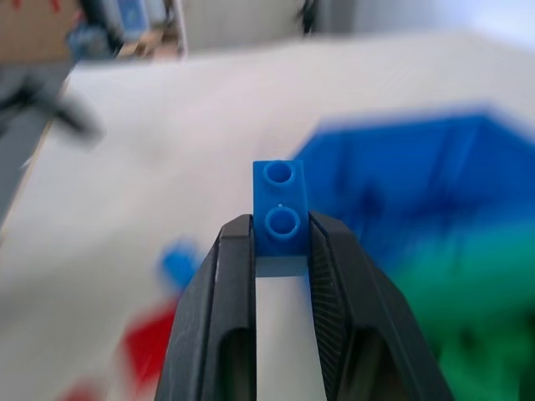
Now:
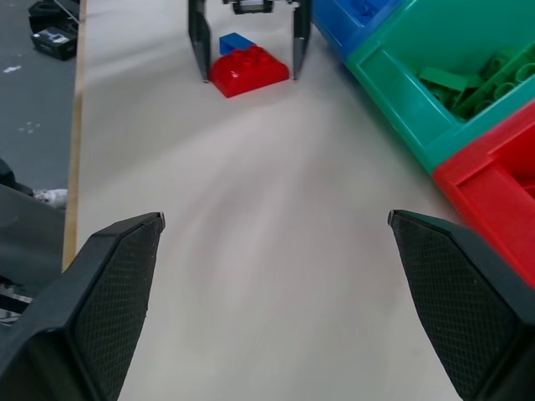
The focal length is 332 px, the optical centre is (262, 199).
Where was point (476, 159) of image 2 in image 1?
out of view
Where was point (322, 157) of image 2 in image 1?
out of view
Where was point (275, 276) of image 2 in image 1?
out of view
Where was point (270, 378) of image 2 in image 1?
out of view
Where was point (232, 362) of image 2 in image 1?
out of view
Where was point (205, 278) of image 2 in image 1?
out of view
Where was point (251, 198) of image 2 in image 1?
out of view
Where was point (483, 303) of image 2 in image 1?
on the gripper
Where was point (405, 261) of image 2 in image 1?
on the gripper
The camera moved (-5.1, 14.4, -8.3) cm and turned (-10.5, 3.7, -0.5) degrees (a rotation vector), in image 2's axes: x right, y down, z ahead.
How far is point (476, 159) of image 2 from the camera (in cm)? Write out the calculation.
In image 1: out of view, so can't triangulate
Estimated depth ≈ 17.8 cm
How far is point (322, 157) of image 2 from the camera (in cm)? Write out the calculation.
In image 1: out of view, so can't triangulate
Estimated depth ≈ 23.8 cm
